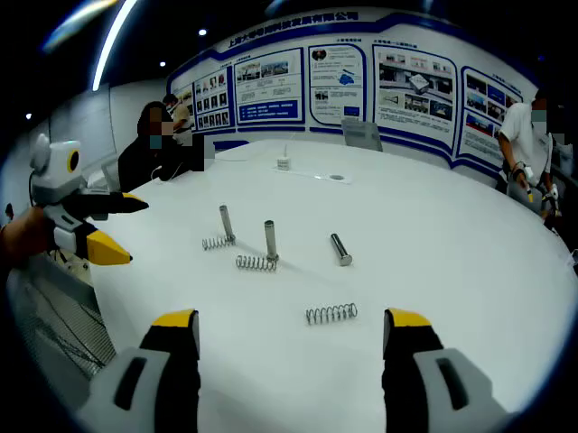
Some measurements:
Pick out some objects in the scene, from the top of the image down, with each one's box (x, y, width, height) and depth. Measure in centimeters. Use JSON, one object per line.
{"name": "small white box", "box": [277, 156, 14, 15], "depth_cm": 55.5}
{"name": "white strip", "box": [271, 167, 81, 18], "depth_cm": 51.6}
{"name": "metal pin", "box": [219, 205, 16, 36], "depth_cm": 25.9}
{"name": "metal pin", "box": [265, 220, 14, 42], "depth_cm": 24.3}
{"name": "metal pin", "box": [331, 234, 21, 32], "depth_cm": 23.2}
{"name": "metal spring", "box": [202, 236, 33, 15], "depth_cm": 28.3}
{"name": "metal spring", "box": [236, 255, 40, 17], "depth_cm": 24.0}
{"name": "metal spring", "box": [305, 303, 53, 22], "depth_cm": 17.7}

